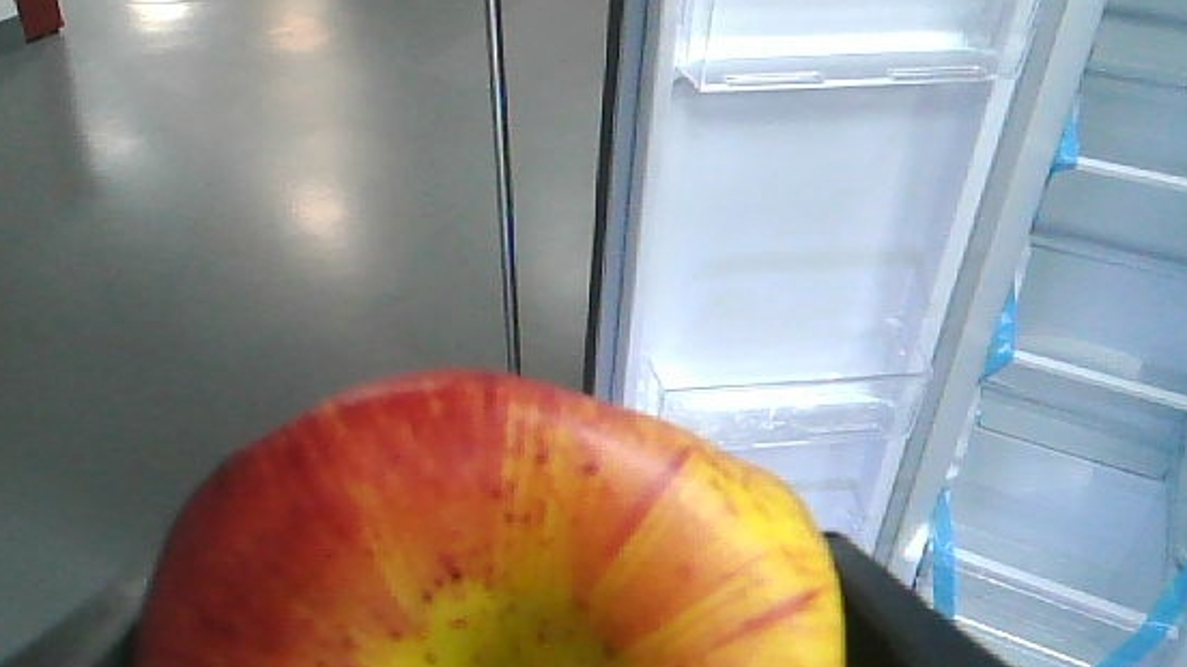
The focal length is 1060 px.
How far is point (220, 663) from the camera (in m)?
0.087
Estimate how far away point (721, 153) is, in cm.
94.2
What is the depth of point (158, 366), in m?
2.324
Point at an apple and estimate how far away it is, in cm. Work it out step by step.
Location: (489, 640)
Edge pixels: (140, 629), (844, 629)
Apparent size = 844 - 140 = 704 px
True size ≈ 6.1 cm
Depth = focal length × true size / apparent size = 1060 × 6.1 / 704 = 9.2 cm
